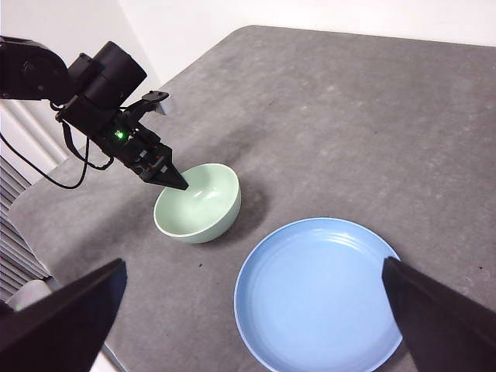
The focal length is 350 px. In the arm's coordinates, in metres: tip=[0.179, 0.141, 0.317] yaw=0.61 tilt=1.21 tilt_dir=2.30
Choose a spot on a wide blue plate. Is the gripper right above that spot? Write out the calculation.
Wide blue plate: at (317, 294)
Spot straight below the gripper: below the picture
Gap right in the picture ≈ -0.011 m
Gap up in the picture ≈ 0.145 m
Picture right, in the arm's axes = (cos(yaw), sin(yaw)) = (cos(0.61), sin(0.61)) = (0.820, 0.573)
Picture up, in the arm's axes = (-sin(yaw), cos(yaw)) = (-0.573, 0.820)
Move = gap right × picture right + gap up × picture up = -0.011 × (0.820, 0.573) + 0.145 × (-0.573, 0.820) = (-0.092, 0.113) m
Target = tip + move = (0.179, 0.141) + (-0.092, 0.113) = (0.087, 0.254) m
Length of the move = √((-0.092)² + 0.113²) = 0.146 m
Lined up (within 0.02 m)? 0.146 ≥ 0.02, so no
